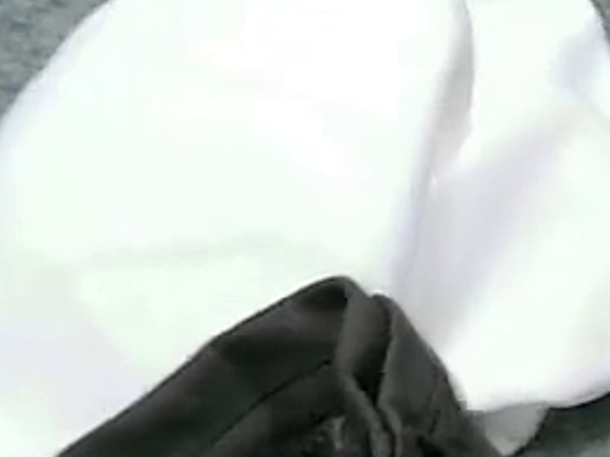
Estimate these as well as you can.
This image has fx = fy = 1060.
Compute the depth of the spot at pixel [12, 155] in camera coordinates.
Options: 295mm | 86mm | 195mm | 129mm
195mm
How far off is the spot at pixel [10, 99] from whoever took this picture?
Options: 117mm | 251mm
251mm
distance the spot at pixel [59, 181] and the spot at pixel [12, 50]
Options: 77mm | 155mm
77mm
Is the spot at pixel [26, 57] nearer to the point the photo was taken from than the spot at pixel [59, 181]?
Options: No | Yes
No
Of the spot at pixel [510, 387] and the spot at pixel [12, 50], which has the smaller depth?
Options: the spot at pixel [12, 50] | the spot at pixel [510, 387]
the spot at pixel [510, 387]
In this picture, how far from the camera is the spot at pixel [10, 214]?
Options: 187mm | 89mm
187mm
